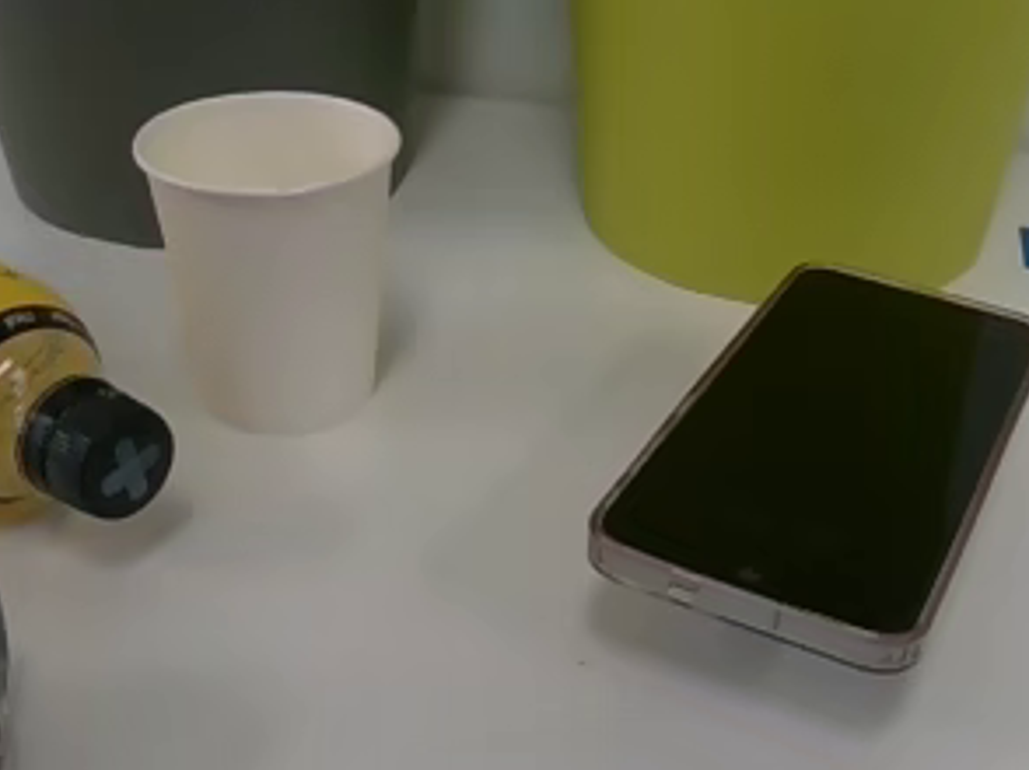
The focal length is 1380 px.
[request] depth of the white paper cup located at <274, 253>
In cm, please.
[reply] 36.3 centimetres.
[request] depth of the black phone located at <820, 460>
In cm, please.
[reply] 34.1 centimetres.
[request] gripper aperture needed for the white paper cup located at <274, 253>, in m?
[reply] 0.061 metres.
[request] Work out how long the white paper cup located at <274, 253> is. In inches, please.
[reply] 4.0 inches.
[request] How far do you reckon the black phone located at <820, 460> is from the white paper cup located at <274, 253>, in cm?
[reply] 15.2 centimetres.
